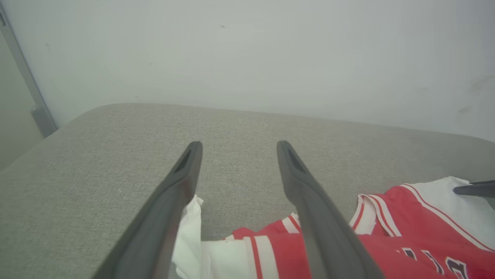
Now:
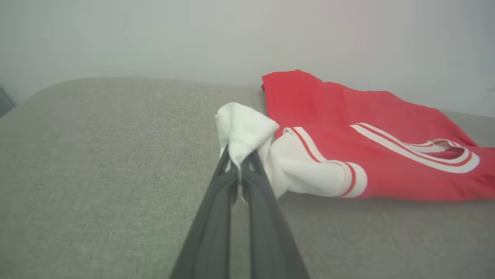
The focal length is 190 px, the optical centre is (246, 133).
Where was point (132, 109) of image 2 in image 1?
[152, 122]
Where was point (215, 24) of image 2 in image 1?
[215, 65]
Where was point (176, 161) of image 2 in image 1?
[177, 151]
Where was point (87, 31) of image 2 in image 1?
[122, 70]
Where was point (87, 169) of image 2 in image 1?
[123, 153]
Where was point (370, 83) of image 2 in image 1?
[343, 107]
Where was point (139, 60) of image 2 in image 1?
[158, 91]
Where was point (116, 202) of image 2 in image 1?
[140, 169]
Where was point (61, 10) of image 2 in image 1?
[105, 55]
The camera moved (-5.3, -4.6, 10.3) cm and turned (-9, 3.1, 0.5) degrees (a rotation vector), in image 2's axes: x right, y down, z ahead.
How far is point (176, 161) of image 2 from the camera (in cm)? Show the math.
In image 1: (177, 151)
Lens distortion: small
With the camera's turn undone = (177, 151) rotated by (9, -3.1, -0.5) degrees = (165, 122)
Parallax in y = 122 - 161 = -39 px
Pixels from centre = 122 - 133 = -11 px
Depth = (focal length * move down - pixels from centre * move ahead) / parallax = (190 * (-4.6) - (-11) * 10.3) / (-39) = (-874 - (-113.3)) / (-39) = -760.7 / (-39) = 19.5 cm
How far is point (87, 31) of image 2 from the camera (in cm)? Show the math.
In image 1: (122, 70)
Lens distortion: too large to triangulate
Depth by eye ~ 40.7 cm
